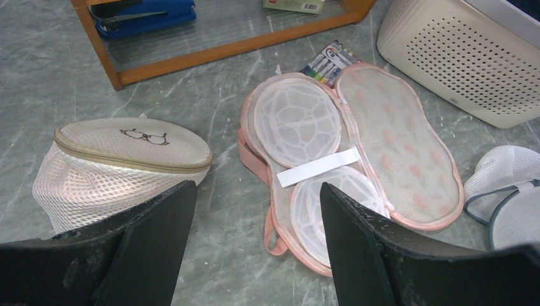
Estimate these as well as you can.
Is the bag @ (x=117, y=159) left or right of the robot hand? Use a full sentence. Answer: To bring the tool in line with the bag @ (x=117, y=159), nudge it left.
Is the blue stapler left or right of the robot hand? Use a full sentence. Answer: To bring the tool in line with the blue stapler, nudge it left.
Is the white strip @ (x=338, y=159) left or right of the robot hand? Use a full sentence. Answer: To bring the tool in line with the white strip @ (x=338, y=159), nudge it right.
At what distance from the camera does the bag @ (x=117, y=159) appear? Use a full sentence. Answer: From the look of it, the bag @ (x=117, y=159) is 24.4 centimeters from the camera.
